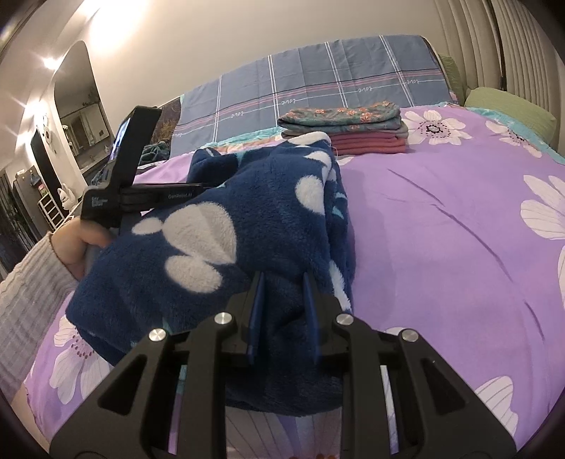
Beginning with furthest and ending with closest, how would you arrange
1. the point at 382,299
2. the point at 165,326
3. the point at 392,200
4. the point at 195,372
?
the point at 392,200 > the point at 382,299 > the point at 165,326 > the point at 195,372

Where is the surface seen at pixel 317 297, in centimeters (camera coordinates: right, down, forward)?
(1.6, 3.3, 9.4)

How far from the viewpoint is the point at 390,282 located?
0.131 m

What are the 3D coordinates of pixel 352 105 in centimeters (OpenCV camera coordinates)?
(31.6, -53.7, 83.7)

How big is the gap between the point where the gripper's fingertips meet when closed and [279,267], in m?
0.020

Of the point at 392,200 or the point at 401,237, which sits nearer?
the point at 401,237

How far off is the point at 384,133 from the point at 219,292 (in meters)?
0.335

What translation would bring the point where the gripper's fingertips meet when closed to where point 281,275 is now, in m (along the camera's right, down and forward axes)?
(-0.002, -0.009, -0.016)

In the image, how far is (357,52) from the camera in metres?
0.795

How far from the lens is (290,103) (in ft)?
2.917

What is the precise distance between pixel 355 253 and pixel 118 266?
0.552 feet

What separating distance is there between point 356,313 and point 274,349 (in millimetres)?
59

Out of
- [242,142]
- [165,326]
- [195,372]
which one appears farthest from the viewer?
[242,142]

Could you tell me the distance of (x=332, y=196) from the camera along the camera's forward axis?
159mm

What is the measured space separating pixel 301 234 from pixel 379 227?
0.288 ft

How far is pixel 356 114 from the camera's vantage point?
0.336 m

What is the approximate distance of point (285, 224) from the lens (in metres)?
0.123

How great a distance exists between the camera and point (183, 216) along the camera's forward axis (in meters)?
0.140

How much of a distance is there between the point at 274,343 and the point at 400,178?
0.223m

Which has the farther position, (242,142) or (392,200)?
(242,142)

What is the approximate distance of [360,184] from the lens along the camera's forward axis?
23.8 centimetres

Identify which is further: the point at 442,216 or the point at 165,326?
the point at 442,216

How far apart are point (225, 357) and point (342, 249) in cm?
9.9

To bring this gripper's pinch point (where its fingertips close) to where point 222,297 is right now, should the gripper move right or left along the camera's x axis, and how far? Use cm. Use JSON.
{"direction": "left", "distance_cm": 3.3}

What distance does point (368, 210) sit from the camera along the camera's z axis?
19.5 centimetres

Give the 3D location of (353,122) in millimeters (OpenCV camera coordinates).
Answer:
(115, -165, 312)

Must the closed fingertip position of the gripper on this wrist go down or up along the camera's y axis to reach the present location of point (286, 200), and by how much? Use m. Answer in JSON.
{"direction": "up", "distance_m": 0.051}
